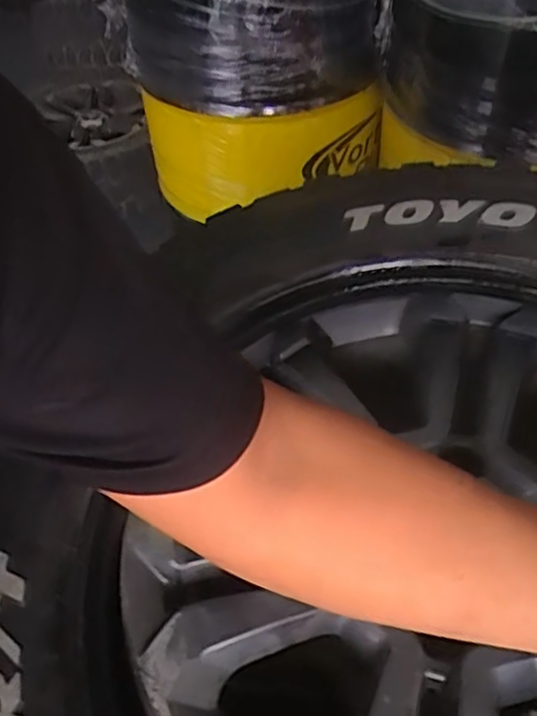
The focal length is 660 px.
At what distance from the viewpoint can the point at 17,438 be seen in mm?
256

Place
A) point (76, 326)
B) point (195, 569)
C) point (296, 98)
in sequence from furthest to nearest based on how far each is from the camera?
point (296, 98) → point (195, 569) → point (76, 326)

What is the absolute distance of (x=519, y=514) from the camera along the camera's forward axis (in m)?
0.333

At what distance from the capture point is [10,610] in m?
0.437

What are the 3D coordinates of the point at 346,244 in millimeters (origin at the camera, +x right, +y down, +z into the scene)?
(71, -104, 592)

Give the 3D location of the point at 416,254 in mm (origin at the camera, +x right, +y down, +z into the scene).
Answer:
(128, -90, 566)

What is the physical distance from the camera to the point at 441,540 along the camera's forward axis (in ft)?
1.050

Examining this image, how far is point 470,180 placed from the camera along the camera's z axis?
1.929ft

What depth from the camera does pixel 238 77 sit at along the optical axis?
4.104ft

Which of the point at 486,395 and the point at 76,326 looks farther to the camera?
the point at 486,395

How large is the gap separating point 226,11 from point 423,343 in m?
0.836

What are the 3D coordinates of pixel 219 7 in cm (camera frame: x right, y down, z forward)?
(-8.7, -63.1, 114.1)

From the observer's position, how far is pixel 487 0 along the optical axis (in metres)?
0.885

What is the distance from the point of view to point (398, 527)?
0.319 meters

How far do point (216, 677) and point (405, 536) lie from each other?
194 millimetres

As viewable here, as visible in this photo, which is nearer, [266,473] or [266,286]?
[266,473]

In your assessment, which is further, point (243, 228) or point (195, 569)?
point (243, 228)

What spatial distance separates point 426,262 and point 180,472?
1.195 ft

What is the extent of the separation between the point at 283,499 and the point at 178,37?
117.4cm

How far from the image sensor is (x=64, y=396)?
0.792 ft

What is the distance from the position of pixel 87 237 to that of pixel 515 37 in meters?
0.961

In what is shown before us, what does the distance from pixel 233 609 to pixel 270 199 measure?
0.376 meters

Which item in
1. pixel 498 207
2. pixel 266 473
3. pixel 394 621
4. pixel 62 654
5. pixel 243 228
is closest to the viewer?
pixel 266 473
